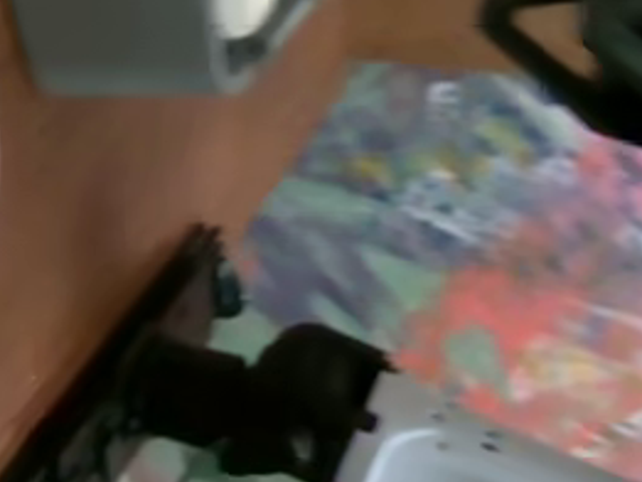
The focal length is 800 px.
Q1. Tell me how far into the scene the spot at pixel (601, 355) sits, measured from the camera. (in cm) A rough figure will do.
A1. 106 cm.

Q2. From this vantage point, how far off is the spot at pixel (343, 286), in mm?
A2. 1145 mm.

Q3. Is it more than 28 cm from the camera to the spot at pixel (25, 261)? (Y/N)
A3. Y.

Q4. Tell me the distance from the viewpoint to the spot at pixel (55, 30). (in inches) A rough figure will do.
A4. 14 in.

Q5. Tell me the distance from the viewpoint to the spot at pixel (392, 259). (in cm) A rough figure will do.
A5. 110 cm.

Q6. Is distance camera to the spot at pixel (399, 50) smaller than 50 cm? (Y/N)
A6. N.

